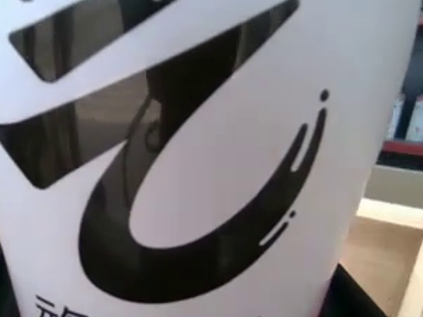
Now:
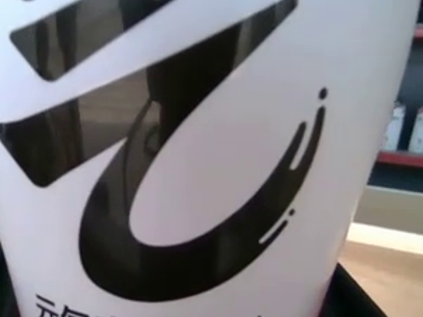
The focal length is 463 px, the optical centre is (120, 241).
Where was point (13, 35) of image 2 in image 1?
on the gripper
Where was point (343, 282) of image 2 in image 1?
on the gripper
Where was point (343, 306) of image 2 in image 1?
on the gripper
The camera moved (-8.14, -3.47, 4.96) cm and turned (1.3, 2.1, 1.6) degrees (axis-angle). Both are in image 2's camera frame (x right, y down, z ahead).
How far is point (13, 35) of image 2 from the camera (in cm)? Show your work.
Match in image 1: it moves with the camera, so can't triangulate
Estimated depth ~ 5.5 cm
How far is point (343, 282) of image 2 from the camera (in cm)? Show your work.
Match in image 1: it moves with the camera, so can't triangulate
Estimated depth ~ 9.5 cm
